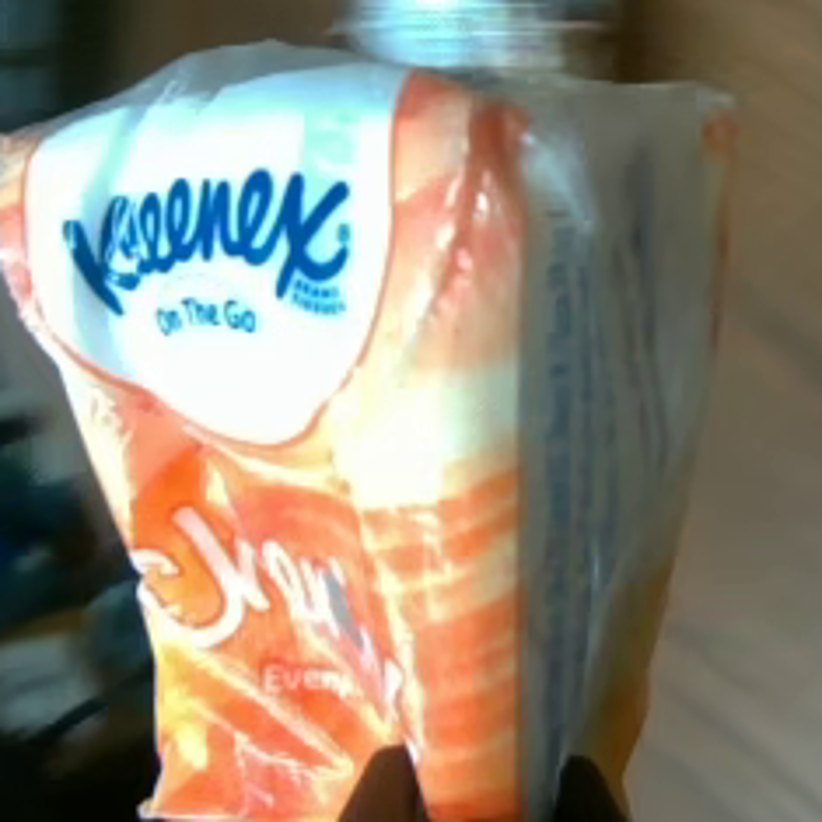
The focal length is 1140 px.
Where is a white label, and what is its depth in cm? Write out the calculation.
Location: (204, 229)
Edges: (189, 422), (219, 92)
Apparent size = √((219 - 189)² + (422 - 92)²) = 331 px
Real size ≈ 2.5 cm
Distance = focal length · real size / apparent size = 1140 · 2.5 / 331 = 8.6 cm
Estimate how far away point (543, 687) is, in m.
0.081
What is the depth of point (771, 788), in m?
0.296
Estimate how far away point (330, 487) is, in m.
0.083
